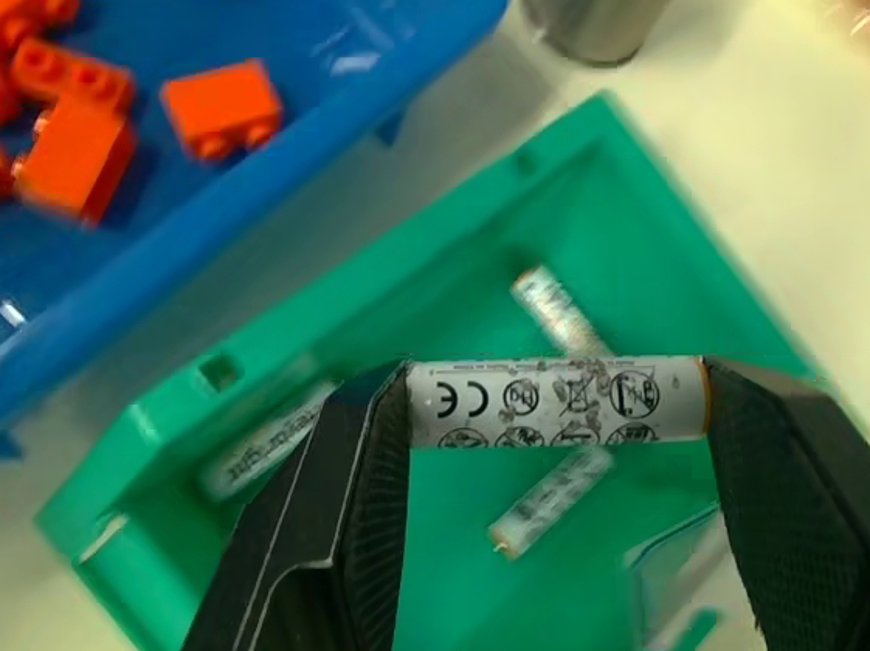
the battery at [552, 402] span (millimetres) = 48
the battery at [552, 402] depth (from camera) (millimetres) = 97
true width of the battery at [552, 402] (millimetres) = 14
